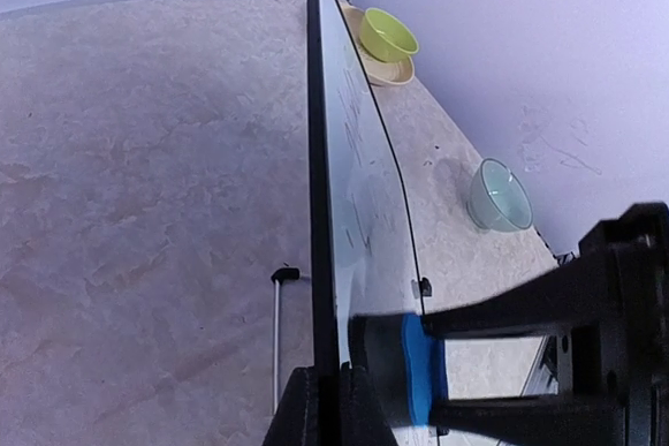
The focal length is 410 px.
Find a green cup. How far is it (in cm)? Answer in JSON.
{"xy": [386, 37], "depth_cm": 69.5}
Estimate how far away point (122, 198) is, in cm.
31.7
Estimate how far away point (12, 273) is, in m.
0.233
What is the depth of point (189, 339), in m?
0.286
